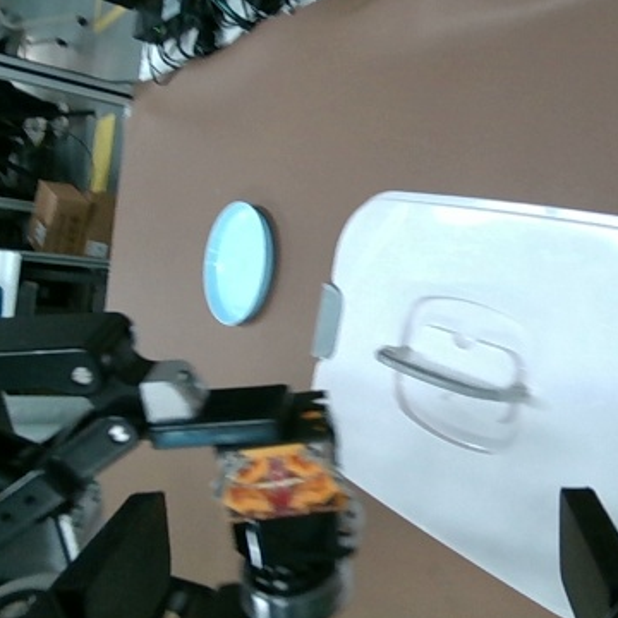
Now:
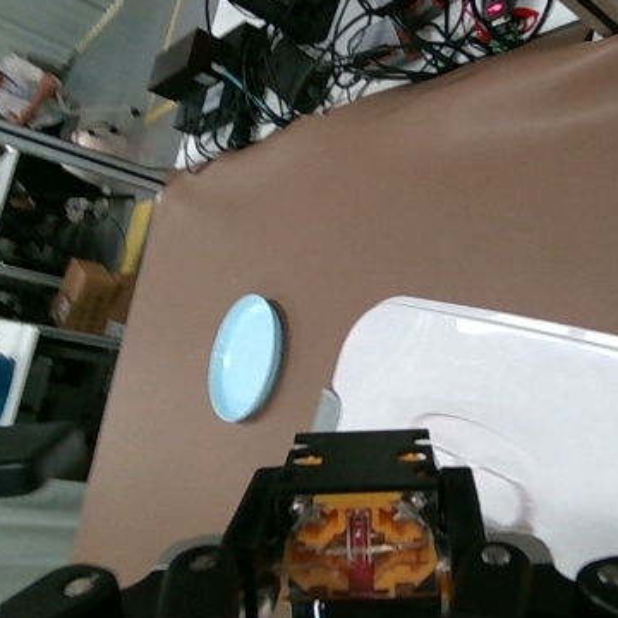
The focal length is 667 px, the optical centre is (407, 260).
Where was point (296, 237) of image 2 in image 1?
[275, 142]
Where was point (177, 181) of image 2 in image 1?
[145, 93]
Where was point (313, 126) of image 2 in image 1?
[281, 27]
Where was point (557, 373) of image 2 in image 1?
[542, 251]
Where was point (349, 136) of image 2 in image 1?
[319, 35]
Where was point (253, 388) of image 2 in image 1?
[249, 292]
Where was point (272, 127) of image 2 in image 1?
[237, 31]
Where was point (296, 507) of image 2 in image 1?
moved
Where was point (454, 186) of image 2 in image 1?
[429, 80]
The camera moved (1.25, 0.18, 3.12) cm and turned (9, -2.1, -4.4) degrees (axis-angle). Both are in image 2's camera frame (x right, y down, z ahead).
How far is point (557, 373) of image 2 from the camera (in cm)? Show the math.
Match in image 1: (542, 251)
Lens distortion: small
With the camera's turn undone = (542, 251) rotated by (-9, 2.1, 4.4) degrees = (566, 368)
Disparity in x = 566 - 557 = 9 px, too small to triangulate
Estimated depth: about 38.4 cm
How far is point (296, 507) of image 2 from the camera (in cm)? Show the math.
Match in image 1: it moved, so can't triangulate
Estimated depth: about 13.5 cm
